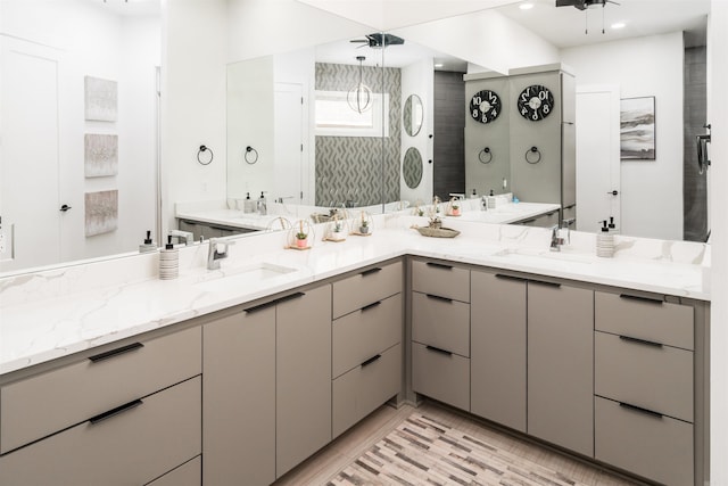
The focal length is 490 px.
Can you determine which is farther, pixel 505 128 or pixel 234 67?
pixel 505 128

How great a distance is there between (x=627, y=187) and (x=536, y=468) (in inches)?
55.4

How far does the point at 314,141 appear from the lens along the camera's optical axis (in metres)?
2.95

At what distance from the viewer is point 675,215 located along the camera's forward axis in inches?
89.7

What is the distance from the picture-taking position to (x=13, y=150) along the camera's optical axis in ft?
5.05

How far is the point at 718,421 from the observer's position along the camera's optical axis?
254 mm

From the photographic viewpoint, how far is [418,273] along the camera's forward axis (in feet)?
8.55

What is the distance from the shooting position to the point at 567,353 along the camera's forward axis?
2.14 meters

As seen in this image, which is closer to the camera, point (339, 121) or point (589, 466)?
point (589, 466)

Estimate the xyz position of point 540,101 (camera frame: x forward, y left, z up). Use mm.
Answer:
(2693, -968, 772)

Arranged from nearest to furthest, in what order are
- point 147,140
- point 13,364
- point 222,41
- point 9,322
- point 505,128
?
point 13,364
point 9,322
point 147,140
point 222,41
point 505,128

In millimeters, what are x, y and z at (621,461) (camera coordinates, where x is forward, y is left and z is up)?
(2037, -1066, -904)

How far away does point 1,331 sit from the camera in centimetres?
137

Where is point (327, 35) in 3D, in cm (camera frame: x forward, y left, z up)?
(295, 22, 124)

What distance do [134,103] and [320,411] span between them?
1470mm

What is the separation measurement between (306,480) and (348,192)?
172 centimetres

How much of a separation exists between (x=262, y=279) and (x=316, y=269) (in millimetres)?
288

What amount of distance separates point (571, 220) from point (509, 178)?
0.45 m

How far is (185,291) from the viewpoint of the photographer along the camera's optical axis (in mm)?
1823

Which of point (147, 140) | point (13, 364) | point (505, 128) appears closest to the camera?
point (13, 364)

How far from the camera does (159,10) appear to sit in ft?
6.46

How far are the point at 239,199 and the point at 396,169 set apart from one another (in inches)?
49.4
